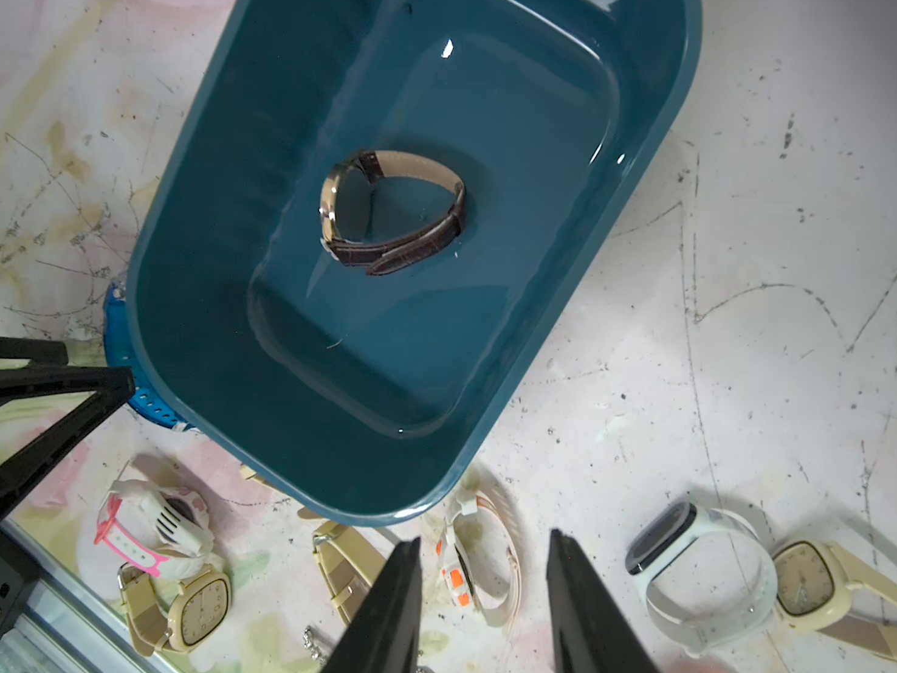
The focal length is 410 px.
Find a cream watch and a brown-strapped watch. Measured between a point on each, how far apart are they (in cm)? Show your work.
Cream watch: pixel (824, 574), depth ≈ 18.6 cm
Brown-strapped watch: pixel (346, 191), depth ≈ 19.4 cm
Difference in the image plane ≈ 27.5 cm
Depth difference = 19.4 − 18.6 = 0.8 cm
Straight-line distance = √(difference in the image plane² + depth difference²) = √(27.5² + 0.8²) = 27.5 cm
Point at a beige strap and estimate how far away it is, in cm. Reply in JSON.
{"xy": [350, 563], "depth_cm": 24.2}
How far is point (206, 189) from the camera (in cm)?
18.1
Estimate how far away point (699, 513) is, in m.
0.201
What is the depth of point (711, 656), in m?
0.221
